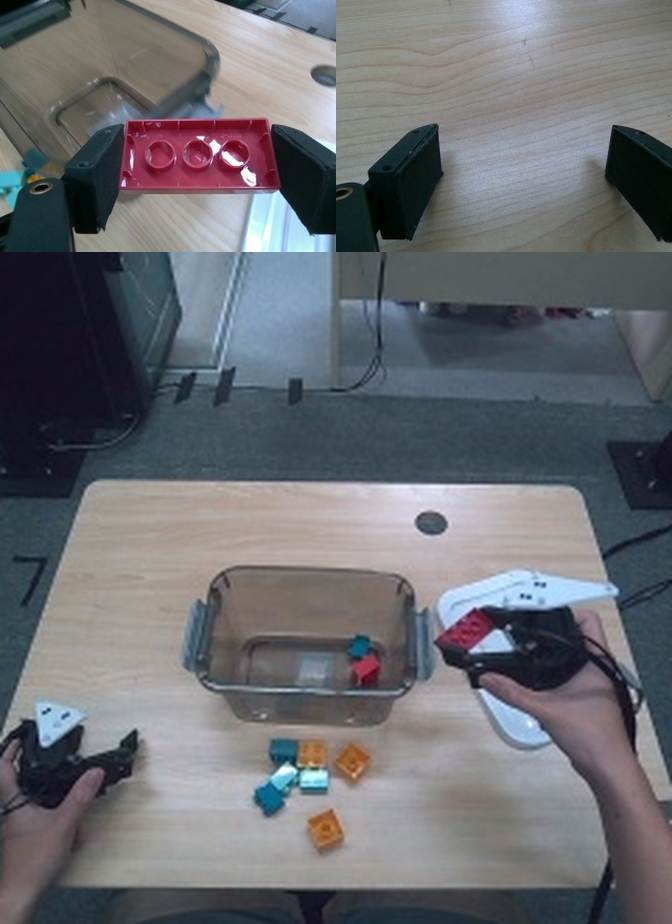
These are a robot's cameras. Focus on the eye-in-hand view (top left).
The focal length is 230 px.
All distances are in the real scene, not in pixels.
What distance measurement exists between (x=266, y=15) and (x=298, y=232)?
1687 mm

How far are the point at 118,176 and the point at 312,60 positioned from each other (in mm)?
381

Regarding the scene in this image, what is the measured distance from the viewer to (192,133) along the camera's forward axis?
0.10 meters

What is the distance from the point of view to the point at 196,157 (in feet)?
0.31

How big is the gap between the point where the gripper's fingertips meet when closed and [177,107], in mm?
58

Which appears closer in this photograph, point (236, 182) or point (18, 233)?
point (18, 233)

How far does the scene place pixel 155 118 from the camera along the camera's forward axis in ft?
0.51

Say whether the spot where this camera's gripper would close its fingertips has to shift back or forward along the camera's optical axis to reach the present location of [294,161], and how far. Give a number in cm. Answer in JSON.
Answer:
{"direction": "back", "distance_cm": 3.3}

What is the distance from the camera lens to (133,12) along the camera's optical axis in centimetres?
24.6

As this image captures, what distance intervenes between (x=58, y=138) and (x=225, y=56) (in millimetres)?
285

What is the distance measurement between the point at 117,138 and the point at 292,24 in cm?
174.6

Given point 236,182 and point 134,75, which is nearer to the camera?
point 236,182

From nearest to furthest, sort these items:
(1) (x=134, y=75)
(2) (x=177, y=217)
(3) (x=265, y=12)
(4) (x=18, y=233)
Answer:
(4) (x=18, y=233) → (2) (x=177, y=217) → (1) (x=134, y=75) → (3) (x=265, y=12)

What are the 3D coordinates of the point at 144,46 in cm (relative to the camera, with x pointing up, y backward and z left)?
(9.3, -27.0, 2.7)

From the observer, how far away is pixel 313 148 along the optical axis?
0.244ft

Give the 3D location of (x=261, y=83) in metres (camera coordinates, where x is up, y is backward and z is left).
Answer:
(0.063, -0.333, -0.140)

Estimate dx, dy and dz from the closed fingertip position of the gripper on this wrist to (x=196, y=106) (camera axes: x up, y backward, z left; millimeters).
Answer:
(22, -72, -10)

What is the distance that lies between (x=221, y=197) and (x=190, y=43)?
0.527 ft

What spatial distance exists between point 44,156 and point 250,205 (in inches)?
7.50

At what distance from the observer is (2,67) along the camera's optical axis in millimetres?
273

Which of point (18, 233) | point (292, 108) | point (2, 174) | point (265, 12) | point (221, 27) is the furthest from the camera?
point (265, 12)

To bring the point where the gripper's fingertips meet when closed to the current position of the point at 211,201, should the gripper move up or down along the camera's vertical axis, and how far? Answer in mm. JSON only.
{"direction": "down", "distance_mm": 75}

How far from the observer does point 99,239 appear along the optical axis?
233 mm

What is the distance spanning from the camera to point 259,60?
1.191 feet

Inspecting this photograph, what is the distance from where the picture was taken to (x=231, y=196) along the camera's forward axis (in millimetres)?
242

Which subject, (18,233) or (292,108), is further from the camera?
(292,108)

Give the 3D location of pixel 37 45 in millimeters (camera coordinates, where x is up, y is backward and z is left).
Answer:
(101, -291, 163)
